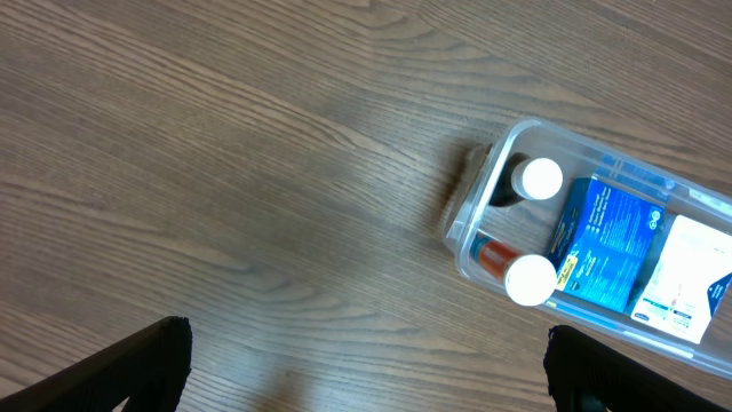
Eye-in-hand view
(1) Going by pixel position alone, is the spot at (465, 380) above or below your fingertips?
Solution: below
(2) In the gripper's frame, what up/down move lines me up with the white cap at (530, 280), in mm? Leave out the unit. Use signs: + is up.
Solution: -77
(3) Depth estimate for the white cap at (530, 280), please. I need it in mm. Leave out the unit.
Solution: 240
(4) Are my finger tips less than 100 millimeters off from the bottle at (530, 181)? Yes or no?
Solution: no
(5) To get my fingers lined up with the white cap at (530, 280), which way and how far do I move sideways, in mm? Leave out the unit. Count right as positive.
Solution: +106
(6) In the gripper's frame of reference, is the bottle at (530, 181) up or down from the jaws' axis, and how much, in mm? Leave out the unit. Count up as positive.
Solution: -26
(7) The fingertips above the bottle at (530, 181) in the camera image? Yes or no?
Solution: no
